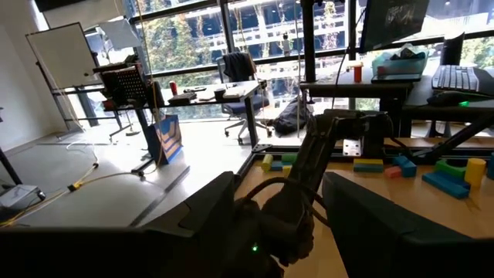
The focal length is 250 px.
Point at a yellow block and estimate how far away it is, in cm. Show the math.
Position in the image: (475, 165)
Endpoints: (472, 186), (478, 159)
Size in pixels = √((478 - 472)² + (186 - 159)²) = 28 px
Physical size ≈ 6.4 cm
Distance = focal length × physical size / size in pixels = 250 × 6.4 / 28 = 57.1 cm
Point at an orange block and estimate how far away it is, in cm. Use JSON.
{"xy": [394, 171], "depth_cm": 64.2}
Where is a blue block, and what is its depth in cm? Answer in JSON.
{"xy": [431, 177], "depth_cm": 59.5}
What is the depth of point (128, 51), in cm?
365.0
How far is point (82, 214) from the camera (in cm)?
227.1
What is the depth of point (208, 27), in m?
3.504
